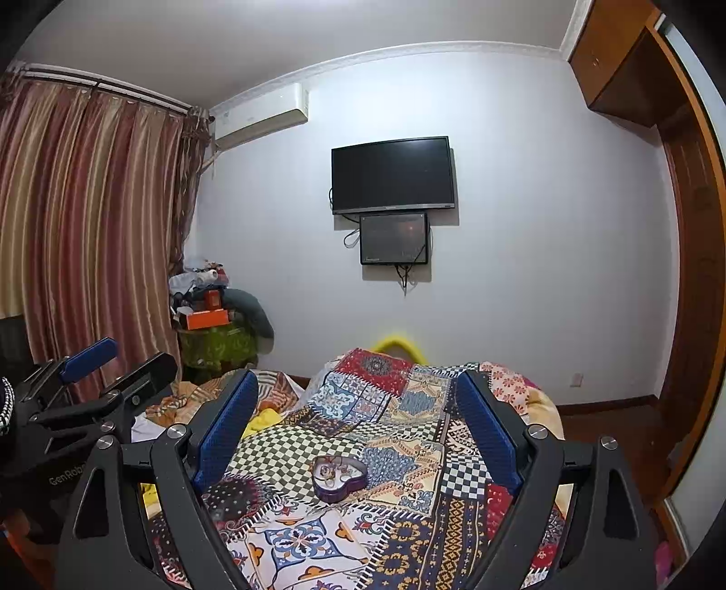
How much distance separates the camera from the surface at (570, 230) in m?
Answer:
That's 1.23 metres.
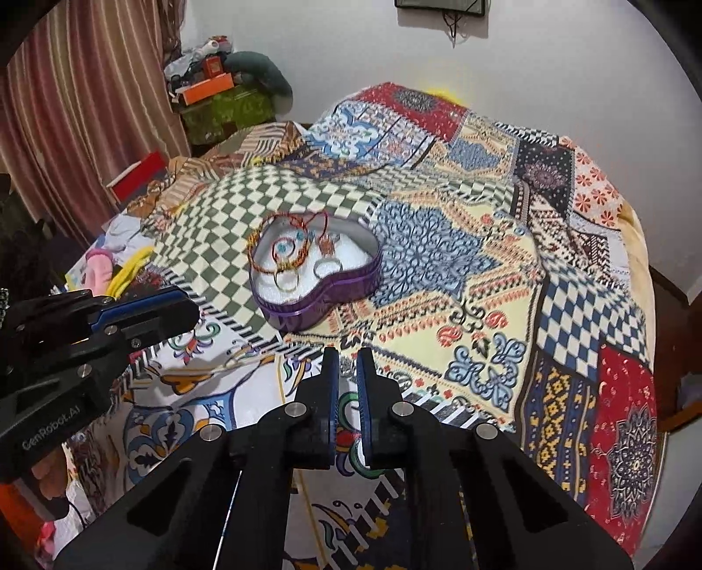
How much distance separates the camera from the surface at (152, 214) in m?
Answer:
That's 0.65 metres.
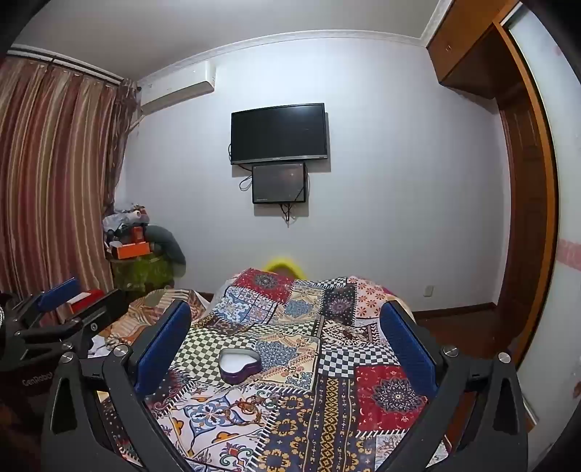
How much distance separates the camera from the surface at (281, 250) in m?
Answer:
That's 1.72 metres.
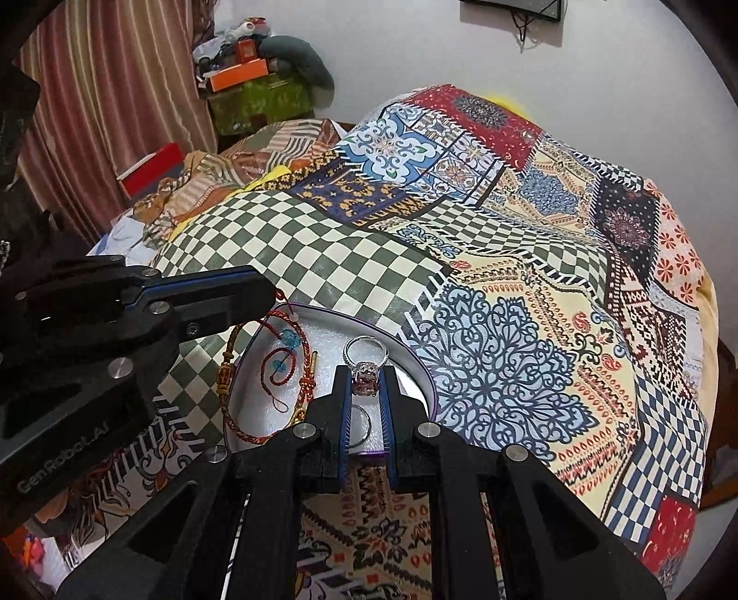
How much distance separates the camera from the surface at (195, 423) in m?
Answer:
That's 0.14 metres.
